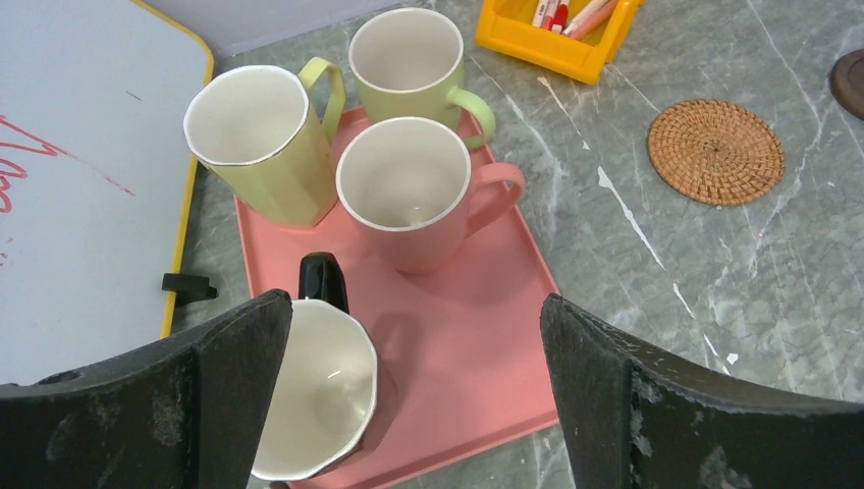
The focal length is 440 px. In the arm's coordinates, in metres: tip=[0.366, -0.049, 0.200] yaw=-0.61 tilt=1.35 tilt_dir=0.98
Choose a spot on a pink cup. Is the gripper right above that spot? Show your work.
Pink cup: pixel (409, 182)
Spot straight below the gripper: (444, 387)
Gap right in the image ≈ -0.022 m
Gap up in the image ≈ 0.137 m
Image right, in the arm's axes = (cos(yaw), sin(yaw)) = (cos(-0.61), sin(-0.61)) = (0.820, -0.573)
Image up, in the arm's axes = (-sin(yaw), cos(yaw)) = (0.573, 0.820)
Move = gap right × image right + gap up × image up = -0.022 × (0.820, -0.573) + 0.137 × (0.573, 0.820) = (0.060, 0.125) m
Target = tip + move = (0.366, -0.049) + (0.060, 0.125) = (0.426, 0.076) m
Distance to move = √(0.060² + 0.125²) = 0.139 m
Lined up (within 0.02 m)? 0.139 ≥ 0.02, so no
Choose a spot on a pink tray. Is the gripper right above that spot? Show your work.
Pink tray: pixel (451, 320)
Spot straight below the gripper: (444, 387)
Gap right in the image ≈ 0.006 m
Gap up in the image ≈ 0.048 m
Image right, in the arm's axes = (cos(yaw), sin(yaw)) = (cos(-0.61), sin(-0.61)) = (0.820, -0.573)
Image up, in the arm's axes = (-sin(yaw), cos(yaw)) = (0.573, 0.820)
Move = gap right × image right + gap up × image up = 0.006 × (0.820, -0.573) + 0.048 × (0.573, 0.820) = (0.032, 0.036) m
Target = tip + move = (0.366, -0.049) + (0.032, 0.036) = (0.398, -0.013) m
Distance to move = √(0.032² + 0.036²) = 0.048 m
Lined up (within 0.02 m)? 0.048 ≥ 0.02, so no
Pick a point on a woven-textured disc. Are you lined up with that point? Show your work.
Woven-textured disc: pixel (715, 150)
Spot straight below the gripper: (444, 387)
Gap right in the image ≈ 0.231 m
Gap up in the image ≈ 0.191 m
Image right, in the arm's axes = (cos(yaw), sin(yaw)) = (cos(-0.61), sin(-0.61)) = (0.820, -0.573)
Image up, in the arm's axes = (-sin(yaw), cos(yaw)) = (0.573, 0.820)
Move = gap right × image right + gap up × image up = 0.231 × (0.820, -0.573) + 0.191 × (0.573, 0.820) = (0.299, 0.024) m
Target = tip + move = (0.366, -0.049) + (0.299, 0.024) = (0.665, -0.025) m
Distance to move = √(0.299² + 0.024²) = 0.300 m
Lined up (within 0.02 m)? 0.300 ≥ 0.02, so no
